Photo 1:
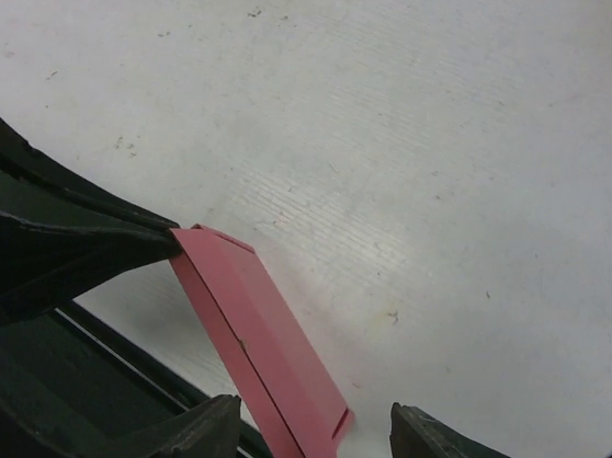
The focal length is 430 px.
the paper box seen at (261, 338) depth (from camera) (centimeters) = 20.5
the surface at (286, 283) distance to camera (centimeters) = 28.8
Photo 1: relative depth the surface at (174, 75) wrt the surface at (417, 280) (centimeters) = 6.6
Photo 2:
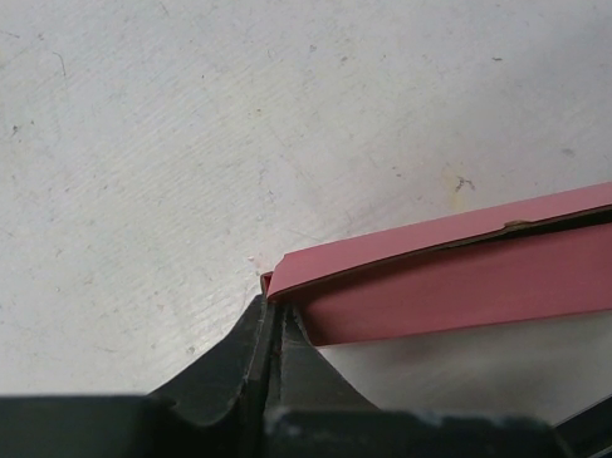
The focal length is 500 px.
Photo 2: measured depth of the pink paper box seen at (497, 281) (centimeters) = 13.3
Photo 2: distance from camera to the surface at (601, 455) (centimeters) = 18.8
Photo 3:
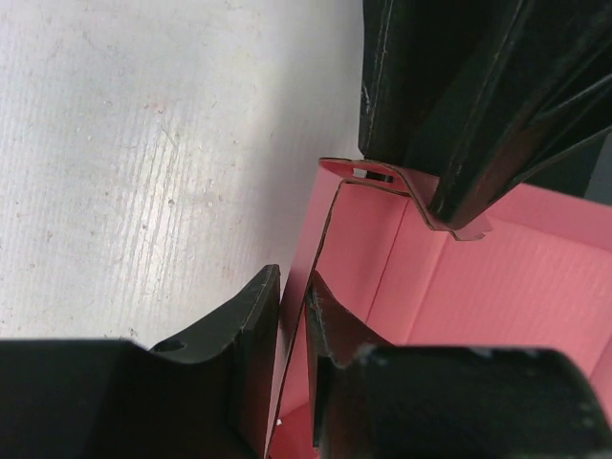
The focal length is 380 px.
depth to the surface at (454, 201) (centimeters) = 10.9
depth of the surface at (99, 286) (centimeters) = 21.4
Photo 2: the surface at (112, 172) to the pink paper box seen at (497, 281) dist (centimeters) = 20.2
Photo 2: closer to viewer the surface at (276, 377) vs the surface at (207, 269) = surface at (276, 377)
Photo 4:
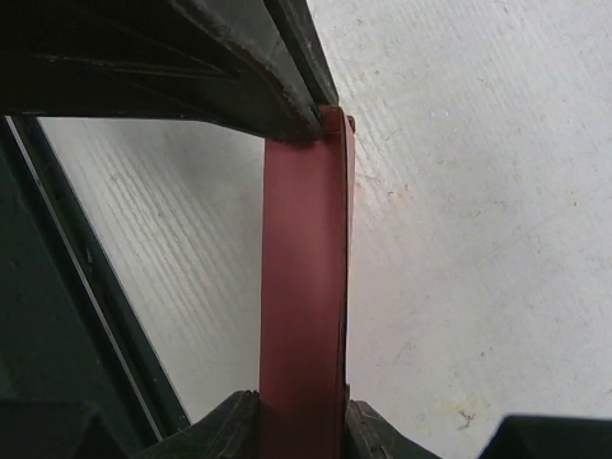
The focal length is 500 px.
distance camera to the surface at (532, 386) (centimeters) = 21.5
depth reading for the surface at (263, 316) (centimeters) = 12.8
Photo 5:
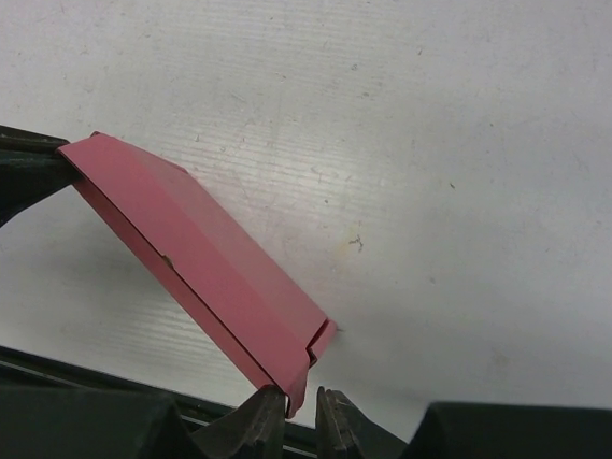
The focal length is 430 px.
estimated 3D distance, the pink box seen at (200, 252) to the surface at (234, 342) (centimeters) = 3.6
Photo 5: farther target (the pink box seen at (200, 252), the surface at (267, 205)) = surface at (267, 205)
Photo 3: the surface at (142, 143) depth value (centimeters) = 20.4
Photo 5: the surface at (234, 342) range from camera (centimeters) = 15.6
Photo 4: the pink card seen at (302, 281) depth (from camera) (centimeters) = 12.5
